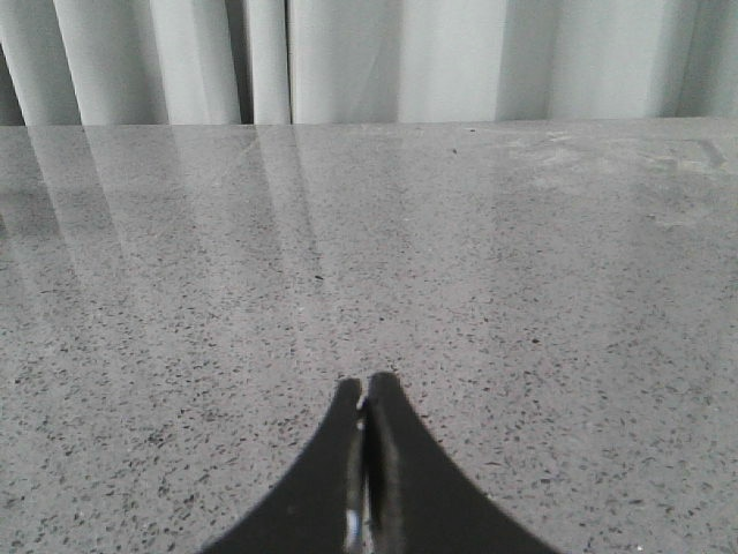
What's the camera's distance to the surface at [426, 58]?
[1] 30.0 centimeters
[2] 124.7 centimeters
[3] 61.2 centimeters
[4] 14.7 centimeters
[3]
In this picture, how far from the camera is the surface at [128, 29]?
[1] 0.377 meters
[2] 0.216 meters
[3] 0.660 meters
[3]
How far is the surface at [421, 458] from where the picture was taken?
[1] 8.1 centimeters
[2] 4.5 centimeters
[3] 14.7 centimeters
[1]
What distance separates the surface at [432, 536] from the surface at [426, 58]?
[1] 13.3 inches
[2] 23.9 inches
[2]
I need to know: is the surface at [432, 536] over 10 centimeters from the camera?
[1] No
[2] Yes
[1]
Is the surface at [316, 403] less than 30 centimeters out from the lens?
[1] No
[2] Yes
[2]
